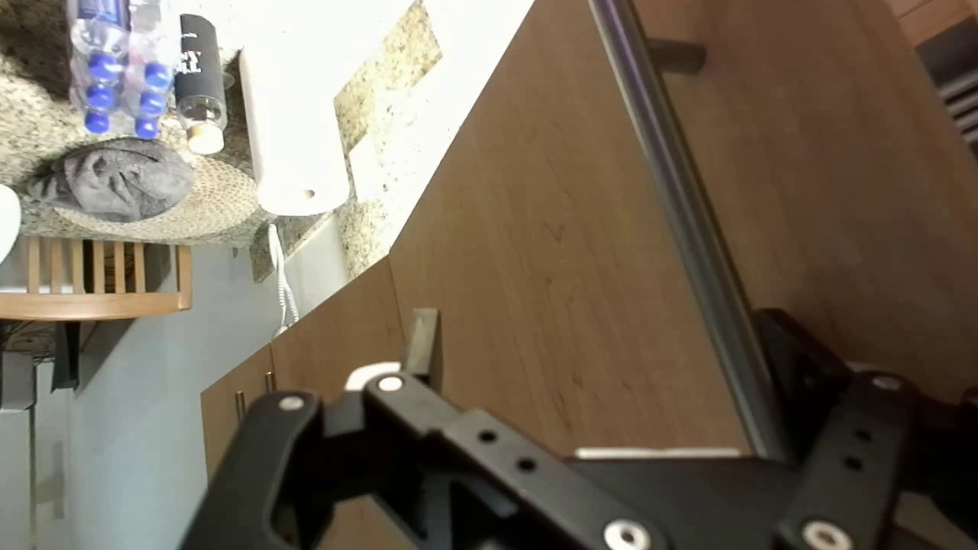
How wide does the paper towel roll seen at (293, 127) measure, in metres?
0.153
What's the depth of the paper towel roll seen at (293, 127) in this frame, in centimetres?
96.9
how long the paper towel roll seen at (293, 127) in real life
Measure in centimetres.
32.4
